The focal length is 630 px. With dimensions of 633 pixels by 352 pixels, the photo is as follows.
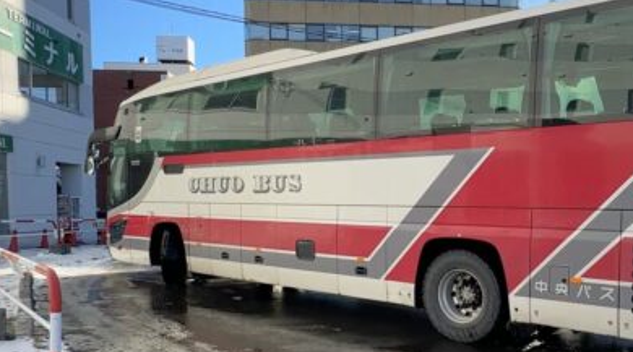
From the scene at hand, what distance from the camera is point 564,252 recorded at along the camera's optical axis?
6.12 m

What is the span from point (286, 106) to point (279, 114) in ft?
0.59

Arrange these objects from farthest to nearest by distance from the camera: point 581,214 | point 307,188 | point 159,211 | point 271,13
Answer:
point 271,13 > point 159,211 > point 307,188 > point 581,214

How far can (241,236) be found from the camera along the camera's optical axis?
10.5 metres

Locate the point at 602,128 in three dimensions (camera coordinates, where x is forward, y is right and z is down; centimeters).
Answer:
(587, 278, -47)

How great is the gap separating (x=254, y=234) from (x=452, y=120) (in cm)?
418

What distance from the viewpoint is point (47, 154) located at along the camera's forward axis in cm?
2784

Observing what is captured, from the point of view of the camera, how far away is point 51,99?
29.0m

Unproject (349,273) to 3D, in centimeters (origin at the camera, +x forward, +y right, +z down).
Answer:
(847, 46, 131)

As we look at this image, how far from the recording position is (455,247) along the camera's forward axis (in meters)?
7.31

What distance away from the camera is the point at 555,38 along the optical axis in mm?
6380

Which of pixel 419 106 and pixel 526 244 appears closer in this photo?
pixel 526 244

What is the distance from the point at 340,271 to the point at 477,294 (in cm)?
216

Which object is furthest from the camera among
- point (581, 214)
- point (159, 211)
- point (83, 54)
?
point (83, 54)

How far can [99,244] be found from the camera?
2486 centimetres

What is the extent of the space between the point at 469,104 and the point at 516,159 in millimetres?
912

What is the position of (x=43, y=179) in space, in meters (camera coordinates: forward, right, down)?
(27.55, -10.72, 0.25)

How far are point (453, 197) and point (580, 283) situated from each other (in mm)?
1805

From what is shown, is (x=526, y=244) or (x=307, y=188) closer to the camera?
(x=526, y=244)

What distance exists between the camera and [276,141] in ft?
31.9

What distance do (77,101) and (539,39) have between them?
91.2 ft

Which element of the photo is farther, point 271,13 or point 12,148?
point 271,13

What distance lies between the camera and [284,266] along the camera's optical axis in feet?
31.6
